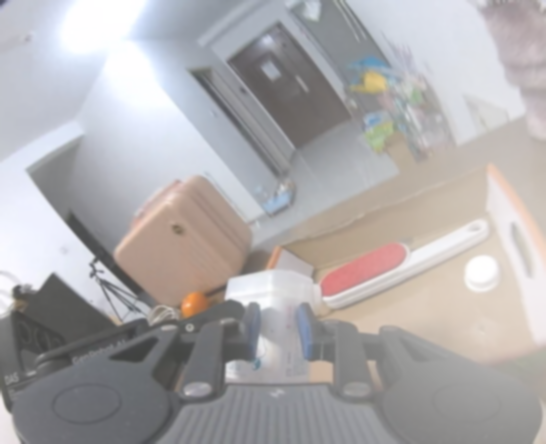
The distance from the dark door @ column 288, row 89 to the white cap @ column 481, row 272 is four hundred seventy-five centimetres.
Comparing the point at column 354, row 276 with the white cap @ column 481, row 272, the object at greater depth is the point at column 354, row 276.
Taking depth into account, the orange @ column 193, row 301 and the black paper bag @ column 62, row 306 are thirty-three centimetres apart.
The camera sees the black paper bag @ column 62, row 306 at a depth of forty-seven centimetres.
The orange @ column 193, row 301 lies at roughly fifty-five centimetres from the camera.
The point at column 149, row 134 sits two hundred seventy-six centimetres from the camera.
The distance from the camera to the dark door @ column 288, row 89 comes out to four hundred thirty-three centimetres.
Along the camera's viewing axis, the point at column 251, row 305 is thirteen centimetres out.
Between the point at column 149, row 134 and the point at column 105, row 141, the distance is seventy-five centimetres.
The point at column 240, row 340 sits nine centimetres from the camera.
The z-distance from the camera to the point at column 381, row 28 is one hundred sixty-nine centimetres.
